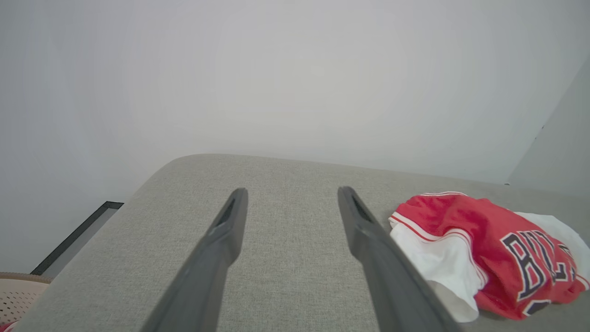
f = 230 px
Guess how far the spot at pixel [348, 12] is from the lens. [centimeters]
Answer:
49.2
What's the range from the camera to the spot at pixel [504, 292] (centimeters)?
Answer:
22.1
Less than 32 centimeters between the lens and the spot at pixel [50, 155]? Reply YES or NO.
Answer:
NO
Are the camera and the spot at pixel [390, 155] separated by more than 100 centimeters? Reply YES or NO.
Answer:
NO
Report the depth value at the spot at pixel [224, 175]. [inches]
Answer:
16.6
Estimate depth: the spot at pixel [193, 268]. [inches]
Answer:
2.5
